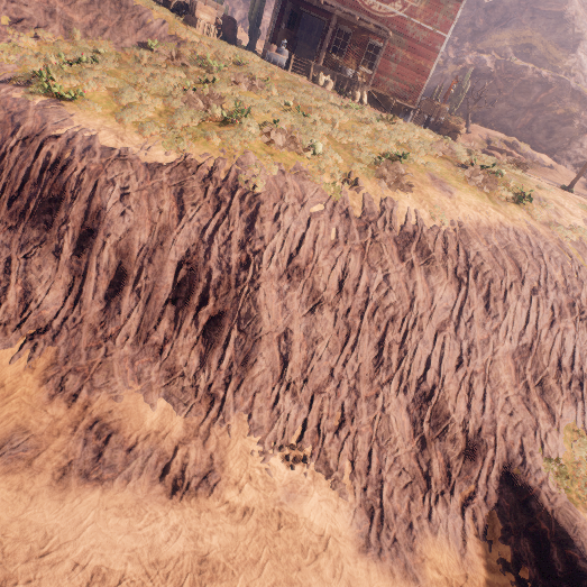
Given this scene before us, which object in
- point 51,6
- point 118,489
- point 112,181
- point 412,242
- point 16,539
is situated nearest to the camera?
point 16,539

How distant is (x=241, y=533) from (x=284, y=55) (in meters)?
20.3

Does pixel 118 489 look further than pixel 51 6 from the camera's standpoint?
No

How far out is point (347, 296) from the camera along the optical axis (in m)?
9.11

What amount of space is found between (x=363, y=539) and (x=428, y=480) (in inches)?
85.0

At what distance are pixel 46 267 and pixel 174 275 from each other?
2983 mm

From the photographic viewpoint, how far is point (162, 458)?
7.71m

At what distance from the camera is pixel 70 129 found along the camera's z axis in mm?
8854

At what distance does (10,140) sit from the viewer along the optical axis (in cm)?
872

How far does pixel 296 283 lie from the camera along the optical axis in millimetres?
8955

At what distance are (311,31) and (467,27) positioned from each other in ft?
90.5

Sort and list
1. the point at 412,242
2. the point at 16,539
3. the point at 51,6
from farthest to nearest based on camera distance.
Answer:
the point at 51,6, the point at 412,242, the point at 16,539

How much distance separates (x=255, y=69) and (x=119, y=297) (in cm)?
1192

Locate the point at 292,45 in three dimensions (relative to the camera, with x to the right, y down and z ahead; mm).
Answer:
(-61, -14572, 20119)

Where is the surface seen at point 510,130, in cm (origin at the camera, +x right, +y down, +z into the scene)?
(1972, -1487, 3135)

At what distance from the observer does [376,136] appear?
43.4 ft

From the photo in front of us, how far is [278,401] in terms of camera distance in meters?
8.82

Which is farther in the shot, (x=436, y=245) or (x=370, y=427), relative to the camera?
(x=436, y=245)

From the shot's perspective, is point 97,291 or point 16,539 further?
point 97,291

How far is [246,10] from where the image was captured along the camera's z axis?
134ft

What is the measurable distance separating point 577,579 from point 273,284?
8.82 metres

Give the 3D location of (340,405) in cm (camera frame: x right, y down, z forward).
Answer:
(116, 270, 894)

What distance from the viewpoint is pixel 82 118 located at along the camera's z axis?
9312 mm
